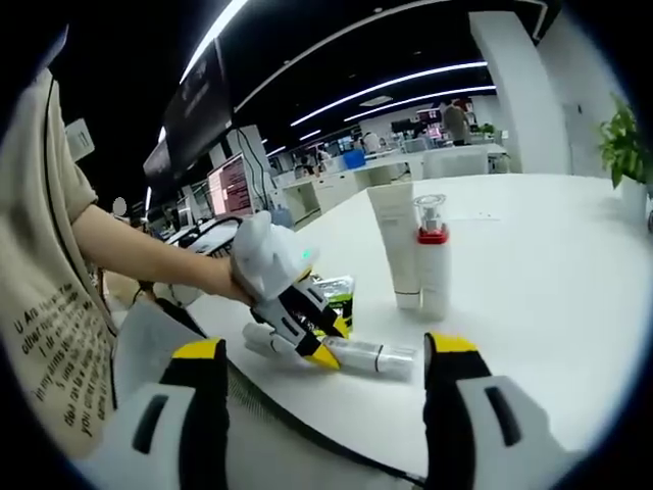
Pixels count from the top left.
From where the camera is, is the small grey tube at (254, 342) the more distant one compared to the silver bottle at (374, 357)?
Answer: yes
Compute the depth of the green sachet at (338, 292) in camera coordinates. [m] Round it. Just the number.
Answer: 0.40
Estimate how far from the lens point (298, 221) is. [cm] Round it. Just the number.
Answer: 397
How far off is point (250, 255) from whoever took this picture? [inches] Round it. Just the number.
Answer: 7
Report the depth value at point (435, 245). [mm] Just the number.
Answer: 218
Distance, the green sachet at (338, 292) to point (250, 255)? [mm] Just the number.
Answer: 251
